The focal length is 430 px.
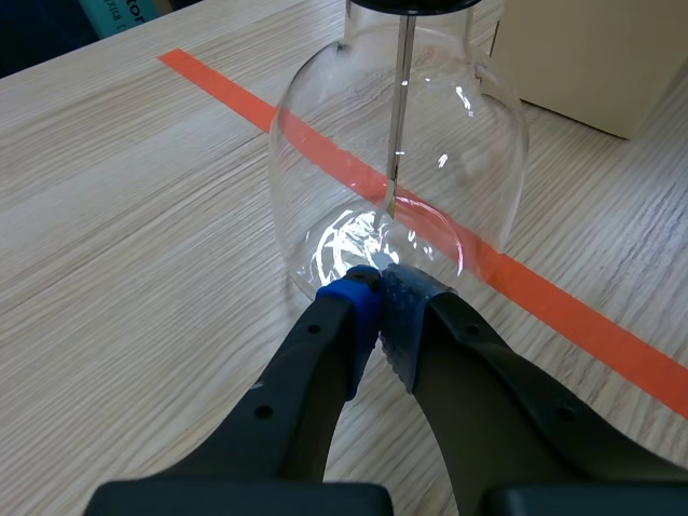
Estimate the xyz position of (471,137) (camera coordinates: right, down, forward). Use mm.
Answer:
(38, -36, 126)

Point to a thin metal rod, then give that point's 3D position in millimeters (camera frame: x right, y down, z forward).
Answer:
(400, 102), at (15, -42, 116)

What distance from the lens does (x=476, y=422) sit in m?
0.082

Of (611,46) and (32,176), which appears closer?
(611,46)

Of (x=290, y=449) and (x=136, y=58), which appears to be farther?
(x=136, y=58)

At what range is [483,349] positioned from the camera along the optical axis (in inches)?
3.25

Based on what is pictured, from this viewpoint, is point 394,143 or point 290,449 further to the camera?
point 394,143

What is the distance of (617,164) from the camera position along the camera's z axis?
231mm

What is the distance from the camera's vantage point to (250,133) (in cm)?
26.1

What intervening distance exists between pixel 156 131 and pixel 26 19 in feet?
0.639

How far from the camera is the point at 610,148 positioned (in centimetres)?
23.9

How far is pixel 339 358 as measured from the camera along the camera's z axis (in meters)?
0.096

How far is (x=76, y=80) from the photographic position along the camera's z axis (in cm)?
30.8

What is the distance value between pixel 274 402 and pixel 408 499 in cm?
9.4

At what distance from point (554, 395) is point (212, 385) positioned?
0.132 m

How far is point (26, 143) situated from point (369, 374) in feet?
0.848

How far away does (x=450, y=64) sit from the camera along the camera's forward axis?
0.114m

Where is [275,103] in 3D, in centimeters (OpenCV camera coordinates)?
(-4.5, -10.1, 27.9)
